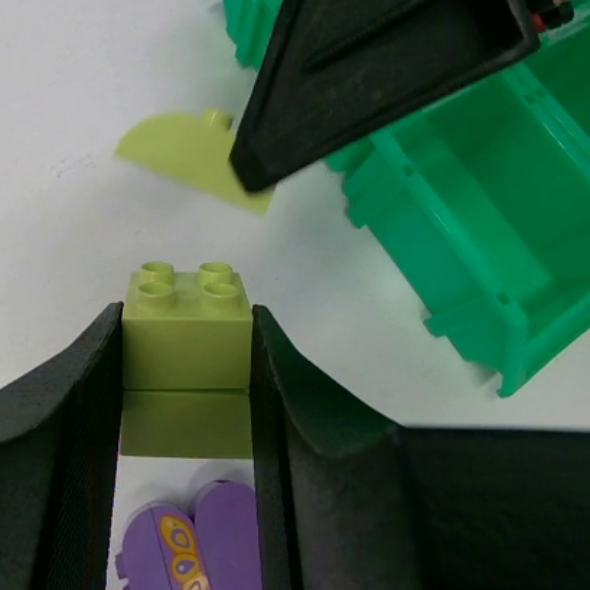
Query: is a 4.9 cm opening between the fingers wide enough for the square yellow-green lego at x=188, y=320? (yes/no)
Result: yes
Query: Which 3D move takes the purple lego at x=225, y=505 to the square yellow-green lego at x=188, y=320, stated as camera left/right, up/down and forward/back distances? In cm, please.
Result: 1.2 cm to the left, 11.6 cm up, 16.0 cm back
